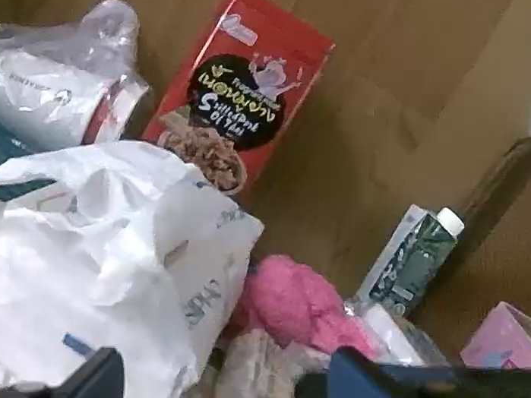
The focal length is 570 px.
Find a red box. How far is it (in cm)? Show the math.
Pixel: (241, 92)
Endpoints: (187, 61), (289, 122)
Size in pixels = sqrt((289 - 187)**2 + (122 - 61)**2) = 119 px
True size ~ 8.1 cm
Distance = focal length * true size / size in pixels = 570 * 8.1 / 119 = 38.8 cm
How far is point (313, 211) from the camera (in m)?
0.52
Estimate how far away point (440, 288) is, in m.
0.55
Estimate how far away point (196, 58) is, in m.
0.37
